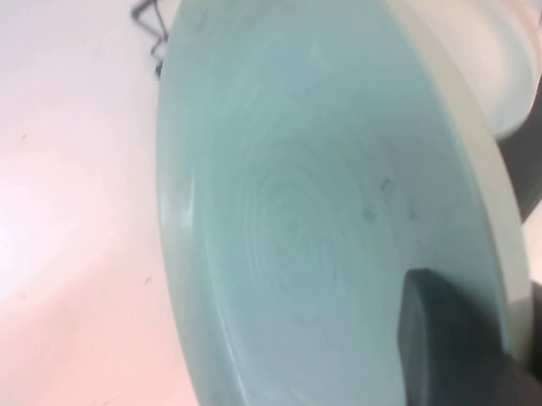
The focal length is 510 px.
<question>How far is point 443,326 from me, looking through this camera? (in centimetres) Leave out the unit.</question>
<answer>8.7</answer>
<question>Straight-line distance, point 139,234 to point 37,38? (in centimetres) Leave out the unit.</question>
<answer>23.9</answer>
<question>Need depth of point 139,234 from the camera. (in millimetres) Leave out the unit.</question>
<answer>556</answer>
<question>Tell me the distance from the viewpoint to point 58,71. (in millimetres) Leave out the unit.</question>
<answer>578</answer>
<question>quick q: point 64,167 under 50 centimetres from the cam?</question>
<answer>No</answer>
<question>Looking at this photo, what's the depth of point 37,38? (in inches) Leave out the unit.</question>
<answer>22.0</answer>
